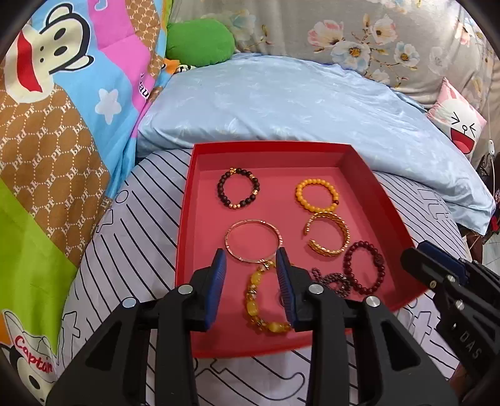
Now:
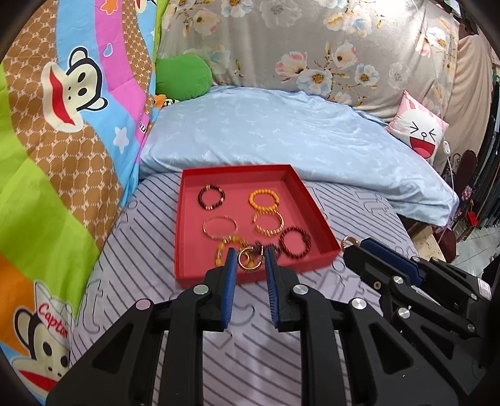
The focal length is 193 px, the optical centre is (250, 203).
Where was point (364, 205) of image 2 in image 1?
[429, 209]
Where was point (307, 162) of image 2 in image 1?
[367, 145]
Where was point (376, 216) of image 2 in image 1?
[441, 224]
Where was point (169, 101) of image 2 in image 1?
[184, 66]
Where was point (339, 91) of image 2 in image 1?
[377, 68]
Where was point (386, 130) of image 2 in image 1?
[426, 117]
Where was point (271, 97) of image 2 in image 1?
[304, 67]
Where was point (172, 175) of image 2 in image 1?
[181, 153]
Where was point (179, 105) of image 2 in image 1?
[196, 71]
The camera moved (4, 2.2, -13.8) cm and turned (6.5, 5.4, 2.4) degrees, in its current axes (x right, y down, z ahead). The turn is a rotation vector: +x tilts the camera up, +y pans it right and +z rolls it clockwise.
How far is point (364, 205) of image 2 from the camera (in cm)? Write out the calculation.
Same point in image 1: (429, 209)
Lens distortion: too large to triangulate
Depth by eye: about 42.1 cm
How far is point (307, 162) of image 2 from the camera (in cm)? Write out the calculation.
Same point in image 1: (367, 145)
Lens distortion: too large to triangulate
Depth by eye: about 47.3 cm
